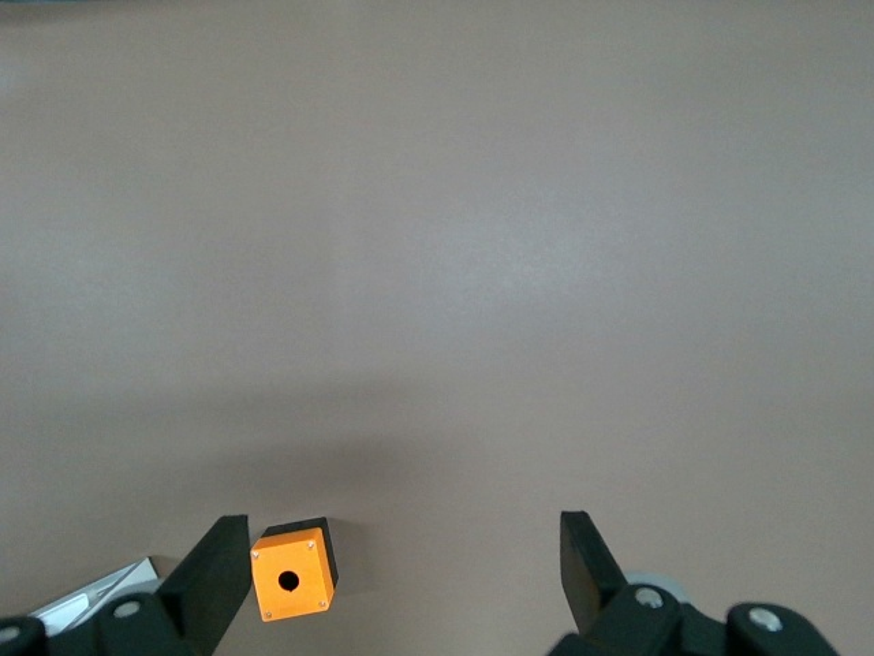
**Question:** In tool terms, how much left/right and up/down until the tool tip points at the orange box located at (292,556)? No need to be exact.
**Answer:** The move is 6 inches left and 9 inches down.

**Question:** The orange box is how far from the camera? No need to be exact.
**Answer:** The camera is 22 inches from the orange box.

